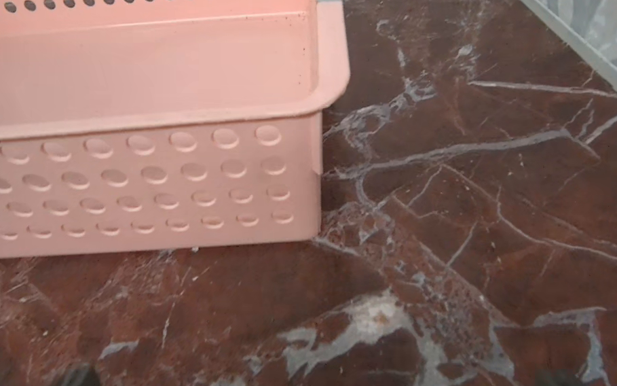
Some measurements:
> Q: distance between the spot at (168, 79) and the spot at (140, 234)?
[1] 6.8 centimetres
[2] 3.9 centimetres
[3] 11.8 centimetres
3
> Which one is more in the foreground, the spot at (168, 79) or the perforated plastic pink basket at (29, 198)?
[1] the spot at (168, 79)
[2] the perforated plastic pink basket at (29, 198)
2
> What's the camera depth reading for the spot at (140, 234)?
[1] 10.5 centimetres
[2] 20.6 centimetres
2
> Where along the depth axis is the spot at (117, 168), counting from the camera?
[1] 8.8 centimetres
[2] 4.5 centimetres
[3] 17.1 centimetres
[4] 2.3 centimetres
3
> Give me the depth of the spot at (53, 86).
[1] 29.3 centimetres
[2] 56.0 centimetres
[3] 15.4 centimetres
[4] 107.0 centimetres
1
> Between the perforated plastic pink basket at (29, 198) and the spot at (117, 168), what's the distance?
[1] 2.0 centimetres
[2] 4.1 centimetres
2
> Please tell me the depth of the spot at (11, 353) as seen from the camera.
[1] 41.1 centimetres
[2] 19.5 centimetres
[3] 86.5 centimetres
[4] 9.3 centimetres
2
